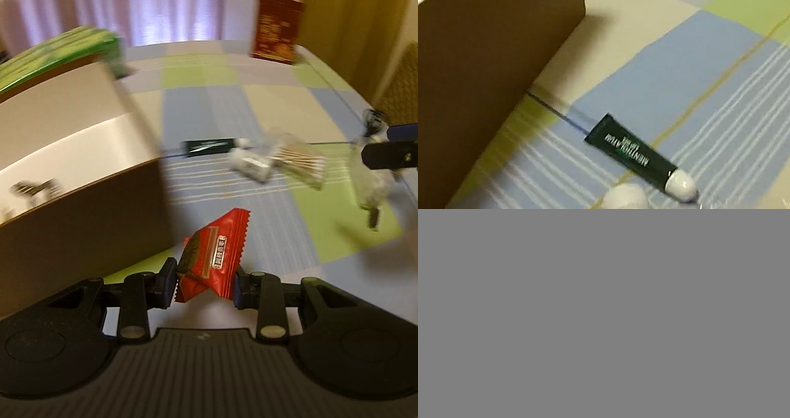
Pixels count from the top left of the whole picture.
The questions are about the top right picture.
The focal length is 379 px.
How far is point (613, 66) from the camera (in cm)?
29.6
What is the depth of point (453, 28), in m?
0.191
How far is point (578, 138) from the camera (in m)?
0.254
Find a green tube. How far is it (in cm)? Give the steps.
Location: (634, 156)
Edges: (636, 175), (655, 151)
Span in pixels = sqrt((655 - 636)^2 + (175 - 151)^2) = 31 px
True span ≈ 1.9 cm
Depth = focal length * true span / span in pixels = 379 * 1.9 / 31 = 23.2 cm
